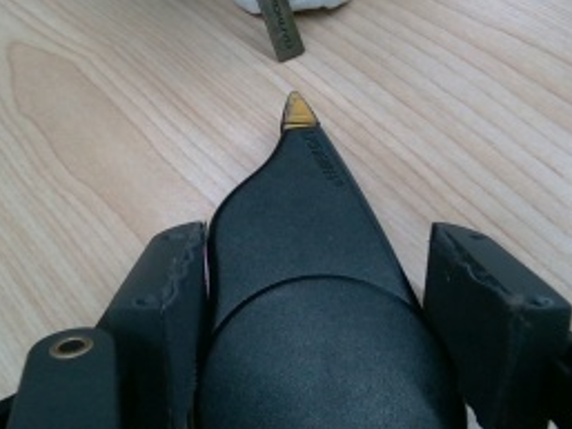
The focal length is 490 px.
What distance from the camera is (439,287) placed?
0.08 meters

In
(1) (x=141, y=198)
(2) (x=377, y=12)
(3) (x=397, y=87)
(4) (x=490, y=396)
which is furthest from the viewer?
(2) (x=377, y=12)

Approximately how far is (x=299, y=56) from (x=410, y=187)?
5.9cm

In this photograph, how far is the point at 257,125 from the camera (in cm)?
14.0

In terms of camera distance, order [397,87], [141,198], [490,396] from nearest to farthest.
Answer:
[490,396] → [141,198] → [397,87]

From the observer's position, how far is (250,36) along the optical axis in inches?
6.33

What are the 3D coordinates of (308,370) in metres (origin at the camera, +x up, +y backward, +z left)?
(-0.025, -0.076, -0.003)

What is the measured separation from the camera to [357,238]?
0.09 metres

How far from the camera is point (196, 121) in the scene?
5.52 inches

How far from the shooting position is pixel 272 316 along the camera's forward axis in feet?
0.27

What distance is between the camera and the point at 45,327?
0.349 ft

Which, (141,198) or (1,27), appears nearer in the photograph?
(141,198)

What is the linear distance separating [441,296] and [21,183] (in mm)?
110

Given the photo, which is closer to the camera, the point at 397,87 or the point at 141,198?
the point at 141,198

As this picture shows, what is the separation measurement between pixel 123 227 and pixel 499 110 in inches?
4.39

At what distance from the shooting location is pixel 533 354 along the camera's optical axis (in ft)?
0.21

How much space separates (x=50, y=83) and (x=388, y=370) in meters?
0.13

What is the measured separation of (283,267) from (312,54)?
0.303ft

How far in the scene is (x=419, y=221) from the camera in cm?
12.3

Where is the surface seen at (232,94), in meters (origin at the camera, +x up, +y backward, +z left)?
(0.036, -0.146, 0.016)

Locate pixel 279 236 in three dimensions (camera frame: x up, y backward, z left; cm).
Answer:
(-0.4, -9.2, 0.1)

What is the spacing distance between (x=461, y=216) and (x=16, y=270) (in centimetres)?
11.0

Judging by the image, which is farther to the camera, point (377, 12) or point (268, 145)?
point (377, 12)
